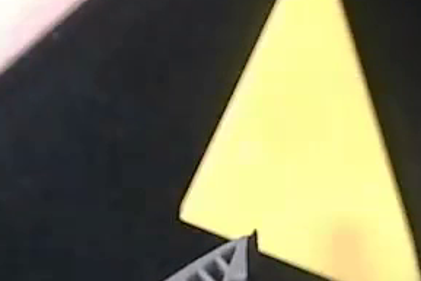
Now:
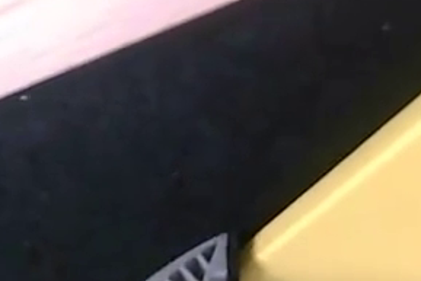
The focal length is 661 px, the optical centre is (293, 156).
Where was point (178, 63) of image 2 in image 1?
[85, 51]
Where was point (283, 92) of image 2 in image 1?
[164, 50]
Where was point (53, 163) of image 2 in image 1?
[12, 163]
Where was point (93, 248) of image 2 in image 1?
[60, 229]
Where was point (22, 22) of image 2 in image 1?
out of view
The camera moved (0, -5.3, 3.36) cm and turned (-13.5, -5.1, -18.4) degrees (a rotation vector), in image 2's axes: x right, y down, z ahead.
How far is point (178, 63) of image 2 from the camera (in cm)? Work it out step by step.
In image 1: (85, 51)
Lens distortion: small
Without the rotation = (85, 51) rotated by (13.5, 5.1, 18.4) degrees = (205, -168)
Shift in y = -168 - 63 = -231 px
Pixels from centre = -168 - 156 = -324 px
Depth = (focal length * move down - pixels from centre * move ahead) / shift = (661 * (-5.3) - (-324) * 3.36) / (-231) = (-3503.3 - (-1088.64)) / (-231) = -2414.66 / (-231) = 10.5 cm
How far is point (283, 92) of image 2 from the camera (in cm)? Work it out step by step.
In image 1: (164, 50)
Lens distortion: small
Without the rotation = (164, 50) rotated by (13.5, 5.1, 18.4) degrees = (284, -144)
Shift in y = -144 - 92 = -236 px
Pixels from centre = -144 - 156 = -300 px
Depth = (focal length * move down - pixels from centre * move ahead) / shift = (661 * (-5.3) - (-300) * 3.36) / (-236) = (-3503.3 - (-1008)) / (-236) = -2495.3 / (-236) = 10.6 cm
